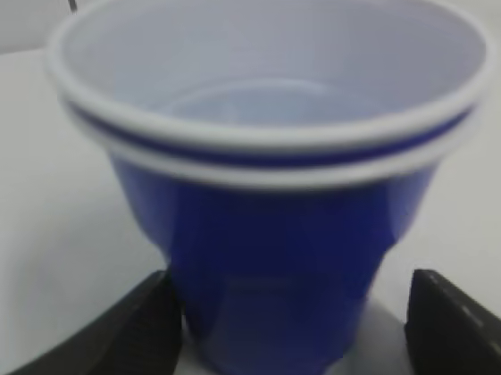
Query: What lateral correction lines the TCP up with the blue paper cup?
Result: Left: 2.0 cm.
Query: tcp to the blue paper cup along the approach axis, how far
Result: 1.2 cm.
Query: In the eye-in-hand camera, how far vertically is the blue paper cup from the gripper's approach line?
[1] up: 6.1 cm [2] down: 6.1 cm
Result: [1] up: 6.1 cm
